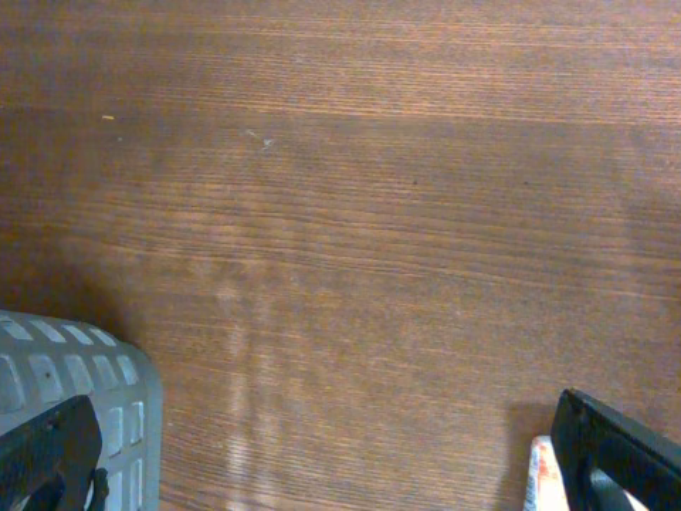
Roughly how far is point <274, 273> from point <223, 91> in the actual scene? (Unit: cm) 13.9 centimeters
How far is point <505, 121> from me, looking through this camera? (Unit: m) 0.296 meters
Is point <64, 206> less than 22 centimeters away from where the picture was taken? no
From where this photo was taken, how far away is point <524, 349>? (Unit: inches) 10.8 inches
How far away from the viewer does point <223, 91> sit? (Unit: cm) 33.1 centimeters
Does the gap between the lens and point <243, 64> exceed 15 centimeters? yes
